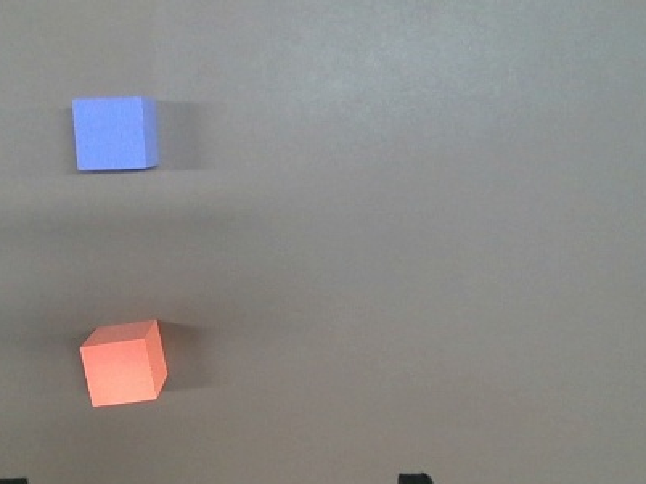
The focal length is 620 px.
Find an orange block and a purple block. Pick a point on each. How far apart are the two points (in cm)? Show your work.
Orange block: at (126, 362), depth ≈ 57.1 cm
Purple block: at (116, 134), depth ≈ 52.3 cm
Difference across the image ≈ 20.0 cm
Depth difference = 57.1 − 52.3 = 4.8 cm
Total distance = √(difference across the image² + depth difference²) = √(20.0² + 4.8²) = 20.6 cm
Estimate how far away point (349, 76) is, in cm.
56.6
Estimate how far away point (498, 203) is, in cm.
58.6
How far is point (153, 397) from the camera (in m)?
0.577
